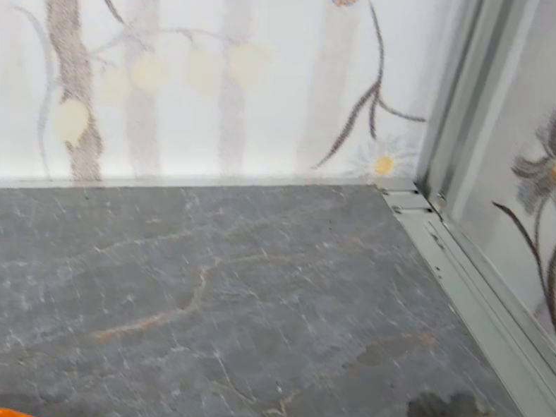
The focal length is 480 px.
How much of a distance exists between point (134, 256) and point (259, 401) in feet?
0.497

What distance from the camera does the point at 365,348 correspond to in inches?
14.60

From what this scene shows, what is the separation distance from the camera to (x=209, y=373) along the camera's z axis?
0.330 metres

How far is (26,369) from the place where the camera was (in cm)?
30.4

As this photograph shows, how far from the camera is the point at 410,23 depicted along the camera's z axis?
0.498 meters

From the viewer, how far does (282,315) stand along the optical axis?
1.247 ft

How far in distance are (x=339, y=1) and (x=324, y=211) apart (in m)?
0.189

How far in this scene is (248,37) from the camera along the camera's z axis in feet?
1.526

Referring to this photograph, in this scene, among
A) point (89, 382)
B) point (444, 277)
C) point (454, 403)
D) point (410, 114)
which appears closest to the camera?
point (454, 403)

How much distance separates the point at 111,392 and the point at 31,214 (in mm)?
196

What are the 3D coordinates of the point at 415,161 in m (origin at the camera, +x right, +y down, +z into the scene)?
(0.145, -0.053, 0.584)

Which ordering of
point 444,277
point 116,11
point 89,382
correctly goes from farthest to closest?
point 444,277 → point 116,11 → point 89,382

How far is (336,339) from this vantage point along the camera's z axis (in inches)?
14.65

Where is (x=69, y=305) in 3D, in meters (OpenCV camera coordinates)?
(-0.158, 0.070, 0.348)

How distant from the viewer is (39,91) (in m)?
0.441

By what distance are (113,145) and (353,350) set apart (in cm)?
29.8

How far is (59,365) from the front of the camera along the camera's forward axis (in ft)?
1.018

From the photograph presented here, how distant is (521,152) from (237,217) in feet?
0.827

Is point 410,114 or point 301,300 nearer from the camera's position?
point 301,300

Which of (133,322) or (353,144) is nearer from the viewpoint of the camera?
(133,322)

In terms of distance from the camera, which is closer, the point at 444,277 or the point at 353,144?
the point at 444,277

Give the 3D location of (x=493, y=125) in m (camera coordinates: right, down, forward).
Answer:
(0.195, -0.077, 0.510)

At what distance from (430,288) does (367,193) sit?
0.121 meters
